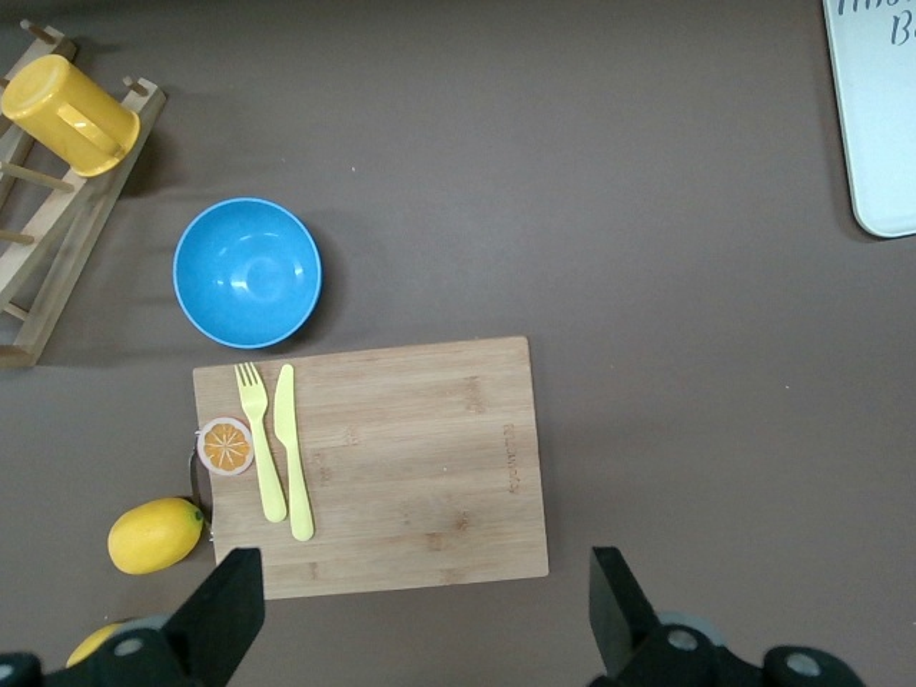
Report the distance the board @ column 418, row 435 lies ahead of the fingertips along the gripper's heading. Roughly is fine.
37 centimeters.
from the fingertips, is the orange @ column 223, row 440 under 30 centimeters away
(Y/N)
N.
From the wrist camera view, is the board @ column 418, row 435 on the gripper's left side? (Y/N)
Y.
